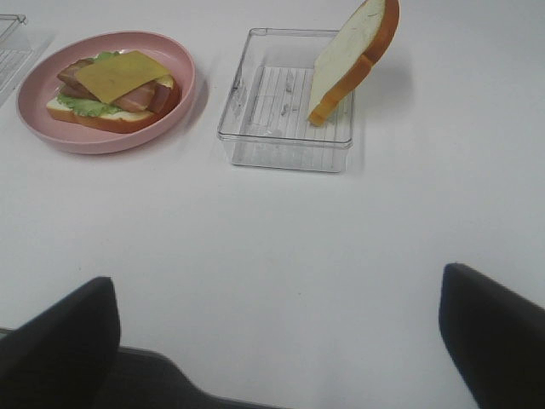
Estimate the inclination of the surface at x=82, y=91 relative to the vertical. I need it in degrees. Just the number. 65
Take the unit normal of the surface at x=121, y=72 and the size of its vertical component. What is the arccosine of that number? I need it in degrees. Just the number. 8
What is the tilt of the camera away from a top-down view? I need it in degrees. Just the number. 36
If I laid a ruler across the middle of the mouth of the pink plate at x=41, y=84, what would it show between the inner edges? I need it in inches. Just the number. 7.7
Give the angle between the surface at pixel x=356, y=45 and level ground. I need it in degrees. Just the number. 58
